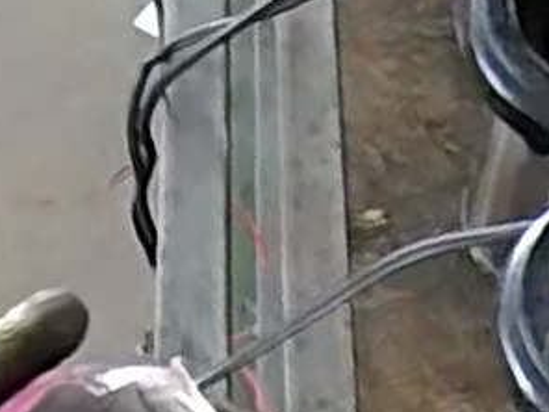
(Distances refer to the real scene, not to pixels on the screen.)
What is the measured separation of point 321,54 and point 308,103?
0.102 feet

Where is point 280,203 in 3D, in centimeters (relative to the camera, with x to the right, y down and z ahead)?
(0.4, -0.2, 72.1)

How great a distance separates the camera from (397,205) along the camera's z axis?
72.7 centimetres

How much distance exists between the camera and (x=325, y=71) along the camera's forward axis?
76.5 cm

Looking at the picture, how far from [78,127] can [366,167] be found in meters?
1.04

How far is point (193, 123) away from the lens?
29.59 inches

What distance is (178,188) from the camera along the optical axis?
2.445 feet

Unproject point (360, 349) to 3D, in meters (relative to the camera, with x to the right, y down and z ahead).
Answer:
(0.044, 0.073, 0.681)

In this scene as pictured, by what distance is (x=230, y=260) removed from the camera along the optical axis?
72.3cm

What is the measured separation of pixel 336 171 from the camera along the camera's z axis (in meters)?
0.72

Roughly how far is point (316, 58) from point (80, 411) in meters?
0.42

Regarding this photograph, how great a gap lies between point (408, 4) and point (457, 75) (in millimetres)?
53

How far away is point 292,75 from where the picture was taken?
761mm

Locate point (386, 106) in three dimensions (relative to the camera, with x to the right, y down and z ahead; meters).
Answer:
(0.064, -0.057, 0.759)

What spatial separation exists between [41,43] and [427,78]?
113.8 cm

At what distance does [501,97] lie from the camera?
0.56 m

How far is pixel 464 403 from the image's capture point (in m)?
0.66
